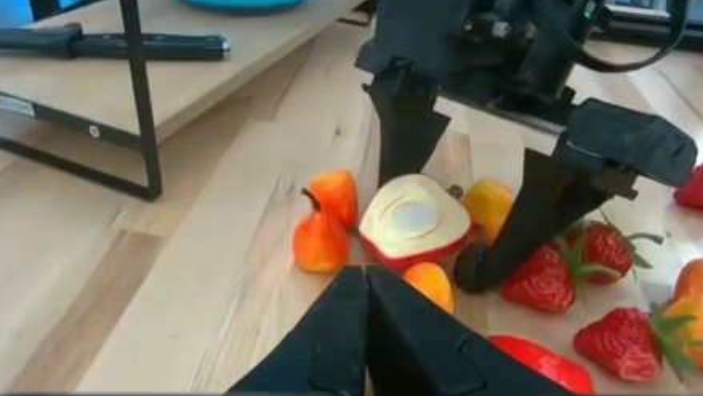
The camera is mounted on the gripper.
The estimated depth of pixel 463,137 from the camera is 0.425 metres.
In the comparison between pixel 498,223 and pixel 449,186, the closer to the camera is pixel 498,223.
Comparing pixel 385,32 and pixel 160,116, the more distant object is pixel 160,116.
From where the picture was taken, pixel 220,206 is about 0.323 metres away.
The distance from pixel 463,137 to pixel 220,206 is 0.208 metres.
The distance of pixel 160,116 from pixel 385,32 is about 0.158 metres.
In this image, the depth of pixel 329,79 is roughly 0.494 metres.
